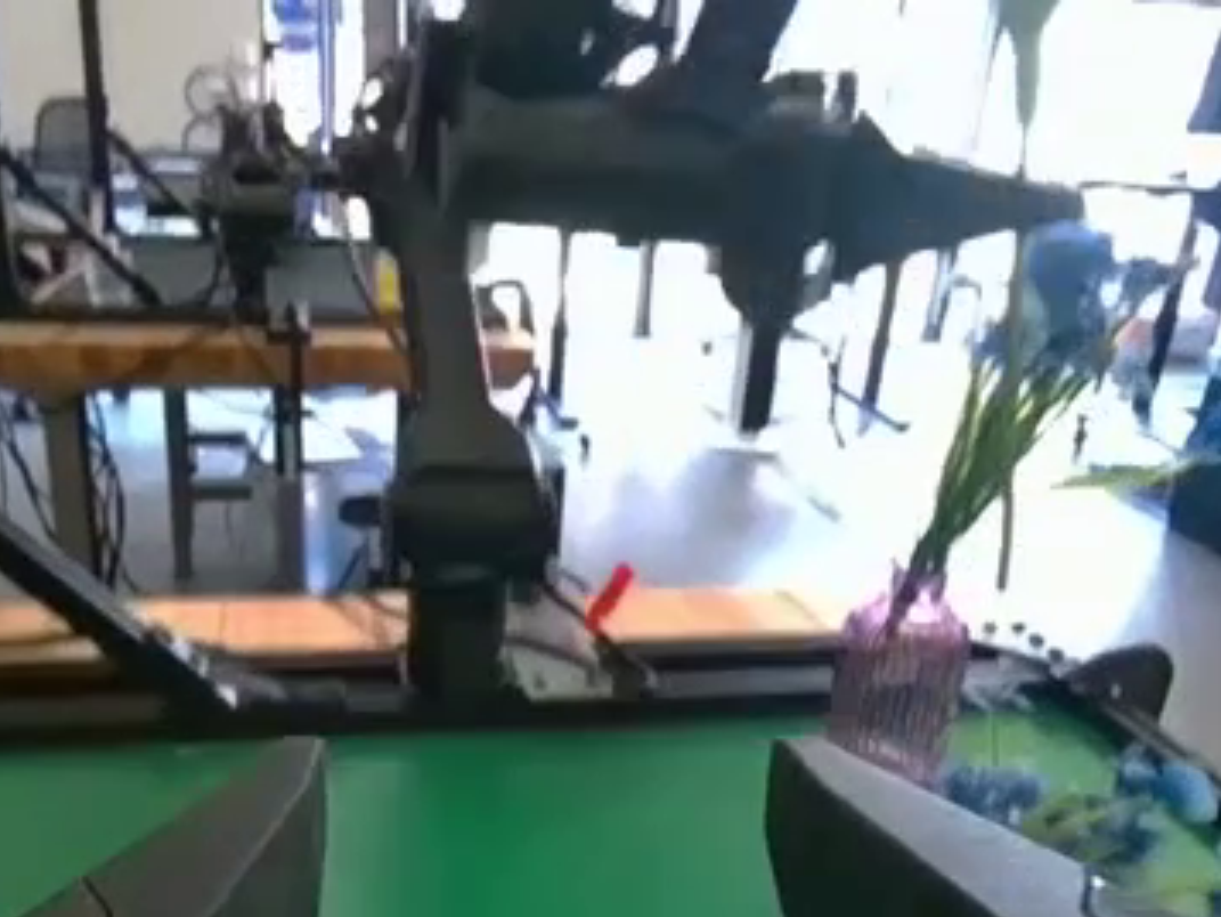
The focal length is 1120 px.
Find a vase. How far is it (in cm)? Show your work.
Position in the image: (904, 634)
Endpoints: (840, 660), (960, 684)
Span in the image = √((960 - 840)² + (684 - 660)²) = 122 px
Physical span ≈ 5.6 cm
Distance from the camera = focal length × physical span / span in the image = 1120 × 5.6 / 122 = 51.4 cm
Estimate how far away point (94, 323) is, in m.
1.555
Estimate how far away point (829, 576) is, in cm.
289.9
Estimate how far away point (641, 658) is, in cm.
66.8
